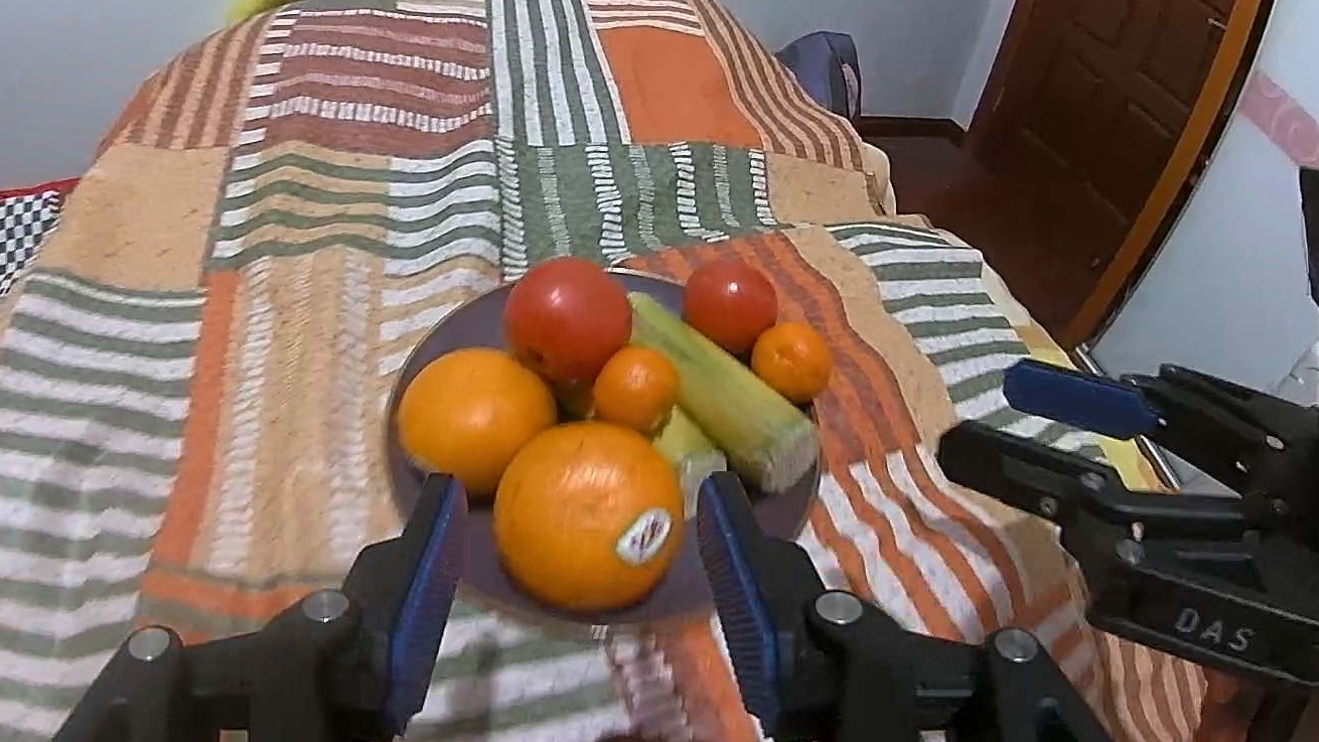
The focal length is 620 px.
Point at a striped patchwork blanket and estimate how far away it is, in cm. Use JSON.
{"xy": [110, 386], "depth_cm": 25.4}
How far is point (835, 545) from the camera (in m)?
0.238
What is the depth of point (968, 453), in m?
0.142
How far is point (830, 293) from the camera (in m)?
0.345
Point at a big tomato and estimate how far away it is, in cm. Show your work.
Pixel: (567, 319)
Edge pixels: (530, 368), (604, 269)
Span in pixels = sqrt((604 - 530)**2 + (368 - 269)**2) = 124 px
Physical span ~ 4.8 cm
Distance from the camera = focal length * physical span / span in pixels = 620 * 4.8 / 124 = 24.0 cm
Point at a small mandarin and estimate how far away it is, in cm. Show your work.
Pixel: (633, 386)
Edge pixels: (598, 376), (676, 402)
Span in pixels = sqrt((676 - 598)**2 + (402 - 376)**2) = 82 px
Physical span ~ 3.1 cm
Distance from the camera = focal length * physical span / span in pixels = 620 * 3.1 / 82 = 23.4 cm
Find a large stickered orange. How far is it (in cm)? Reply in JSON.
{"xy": [589, 514], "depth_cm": 19.1}
